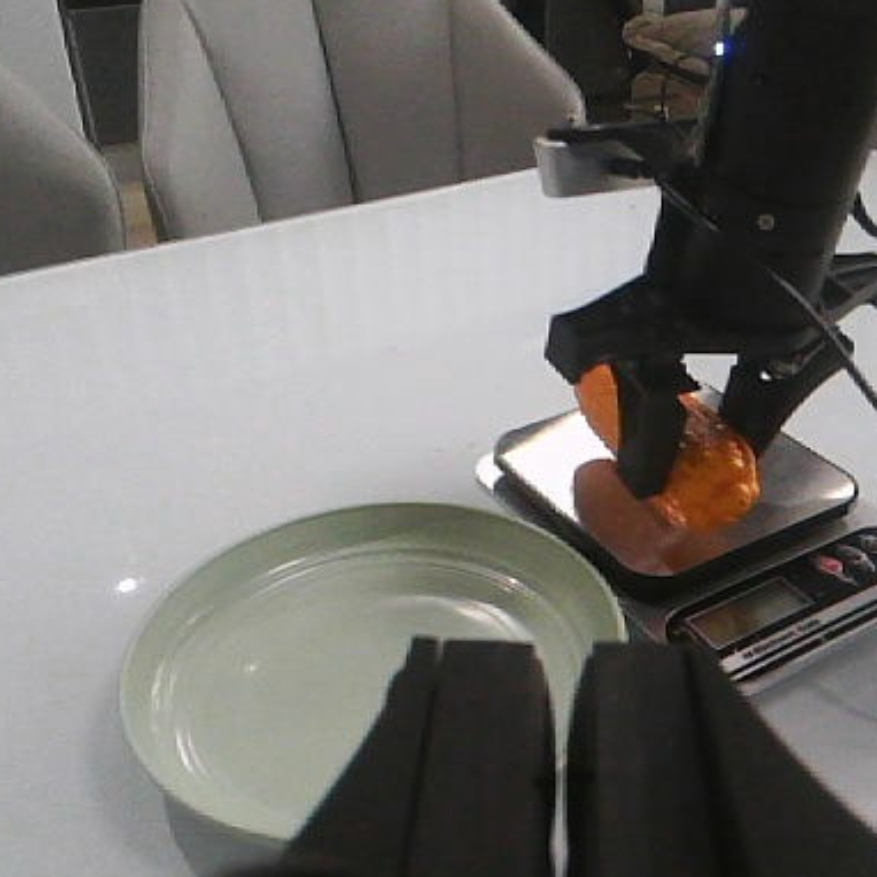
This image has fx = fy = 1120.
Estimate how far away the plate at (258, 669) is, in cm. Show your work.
Actual size ≈ 19.3 cm
Edge pixels: (131, 741), (588, 565)
Size in the image = √((588 - 131)² + (741 - 565)²) = 490 px
Distance from the camera = focal length × actual size / size in the image = 1120 × 19.3 / 490 = 44.1 cm
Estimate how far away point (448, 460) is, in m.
0.621
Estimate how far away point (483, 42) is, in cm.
123.1
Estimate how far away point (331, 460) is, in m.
0.621
